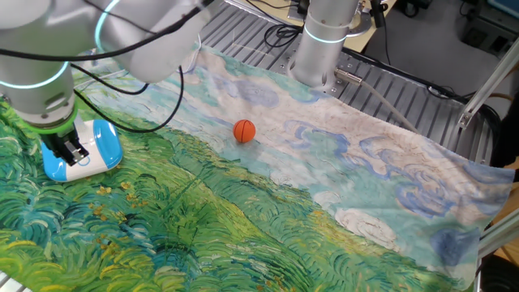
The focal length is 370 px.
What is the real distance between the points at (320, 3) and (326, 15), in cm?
3.4
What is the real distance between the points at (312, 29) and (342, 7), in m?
0.11
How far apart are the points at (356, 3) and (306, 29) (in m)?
0.15
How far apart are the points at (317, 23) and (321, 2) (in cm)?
5.8
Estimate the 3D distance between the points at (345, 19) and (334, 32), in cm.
4.4
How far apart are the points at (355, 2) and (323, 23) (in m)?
0.09
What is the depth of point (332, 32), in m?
0.99
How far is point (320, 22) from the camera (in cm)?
97.9
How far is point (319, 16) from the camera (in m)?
0.97
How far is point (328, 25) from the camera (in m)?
0.98
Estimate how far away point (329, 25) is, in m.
0.98
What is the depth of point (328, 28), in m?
0.98
